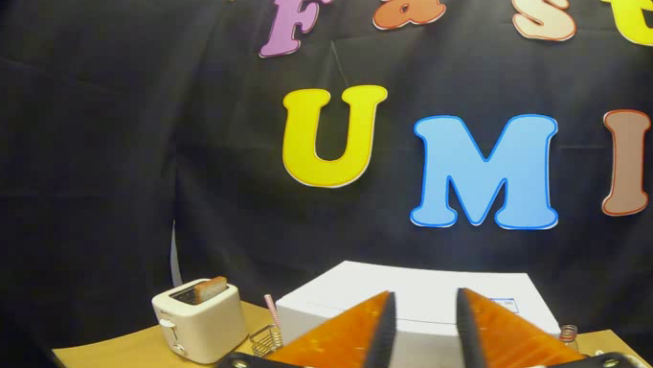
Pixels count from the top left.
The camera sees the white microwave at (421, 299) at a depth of 44.5 cm.
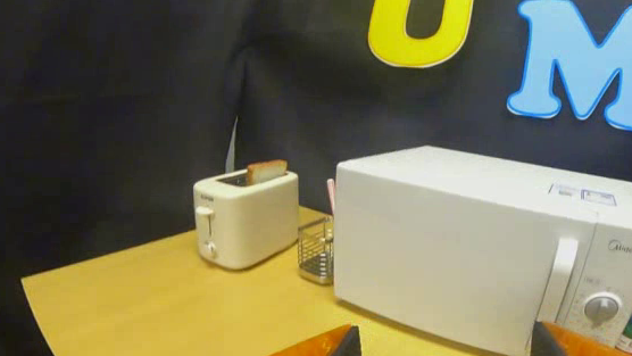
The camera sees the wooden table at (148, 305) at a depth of 53.2 cm.
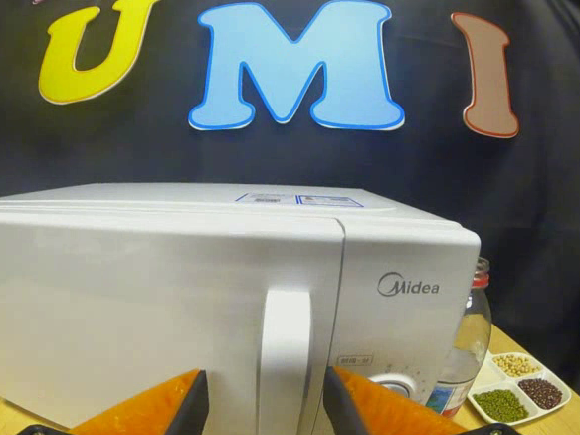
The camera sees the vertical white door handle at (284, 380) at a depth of 12.2 cm.
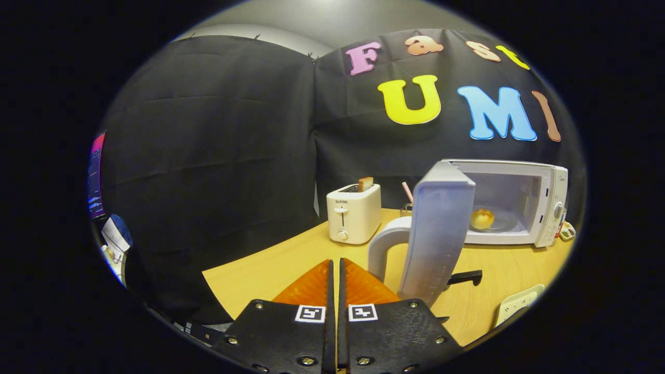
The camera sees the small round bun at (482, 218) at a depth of 31.0 cm.
